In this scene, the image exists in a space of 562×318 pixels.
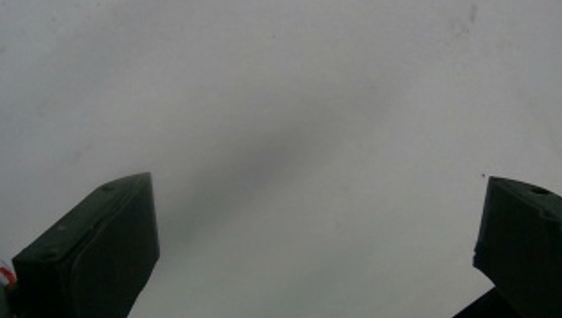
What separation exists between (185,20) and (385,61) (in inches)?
3.18

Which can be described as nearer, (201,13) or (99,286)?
(99,286)

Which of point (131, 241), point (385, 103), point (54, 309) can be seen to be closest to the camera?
point (54, 309)

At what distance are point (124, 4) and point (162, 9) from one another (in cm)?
1.4

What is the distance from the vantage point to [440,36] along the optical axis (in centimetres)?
16.3

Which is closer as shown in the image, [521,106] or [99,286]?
[99,286]

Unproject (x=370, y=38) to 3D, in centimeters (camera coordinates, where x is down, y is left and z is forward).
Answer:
(-4.9, -3.6, 15.9)

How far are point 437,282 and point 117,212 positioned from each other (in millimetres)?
160

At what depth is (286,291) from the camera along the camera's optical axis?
0.18m

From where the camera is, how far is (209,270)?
168 millimetres

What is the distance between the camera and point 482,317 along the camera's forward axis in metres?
0.19

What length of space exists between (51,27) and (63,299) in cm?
11.7

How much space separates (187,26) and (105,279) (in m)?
0.10

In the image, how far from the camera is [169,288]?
168 millimetres

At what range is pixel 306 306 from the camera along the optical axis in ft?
0.59

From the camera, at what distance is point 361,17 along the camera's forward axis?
15.6 cm

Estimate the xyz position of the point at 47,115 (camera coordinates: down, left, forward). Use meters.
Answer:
(-0.016, 0.089, 0.147)

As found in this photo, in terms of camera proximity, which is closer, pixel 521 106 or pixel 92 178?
pixel 92 178

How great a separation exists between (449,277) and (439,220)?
0.102ft

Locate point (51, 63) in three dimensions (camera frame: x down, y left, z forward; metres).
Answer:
(-0.035, 0.085, 0.144)

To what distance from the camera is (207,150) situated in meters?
0.16

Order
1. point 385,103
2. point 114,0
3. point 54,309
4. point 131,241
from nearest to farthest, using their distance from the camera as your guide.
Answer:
1. point 54,309
2. point 131,241
3. point 114,0
4. point 385,103

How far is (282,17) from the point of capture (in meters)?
0.15
